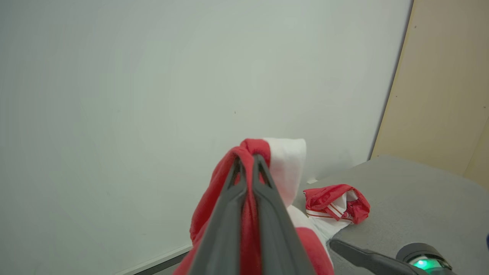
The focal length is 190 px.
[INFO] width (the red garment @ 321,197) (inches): 4
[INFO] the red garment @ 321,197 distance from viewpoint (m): 0.53
